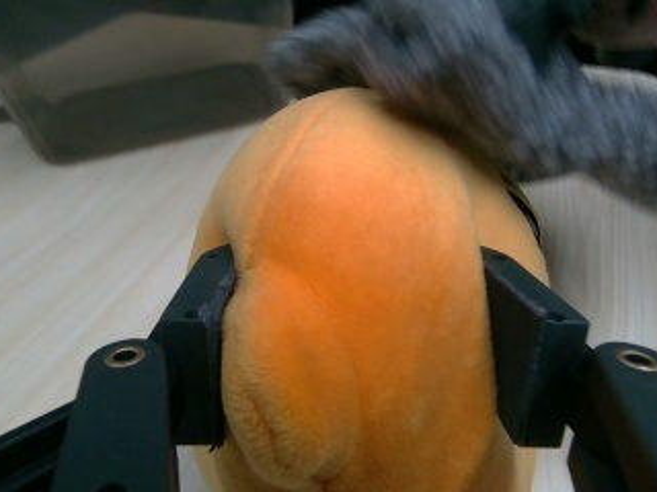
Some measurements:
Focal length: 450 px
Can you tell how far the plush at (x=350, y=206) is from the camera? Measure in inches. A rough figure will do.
~3in
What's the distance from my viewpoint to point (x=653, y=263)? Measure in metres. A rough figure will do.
~0.25m
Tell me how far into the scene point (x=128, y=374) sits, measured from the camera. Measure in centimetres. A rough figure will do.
~6cm
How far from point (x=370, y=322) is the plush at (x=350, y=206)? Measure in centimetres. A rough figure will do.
~2cm
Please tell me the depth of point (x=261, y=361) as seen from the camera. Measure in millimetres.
~71mm
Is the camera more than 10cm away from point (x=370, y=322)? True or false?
false
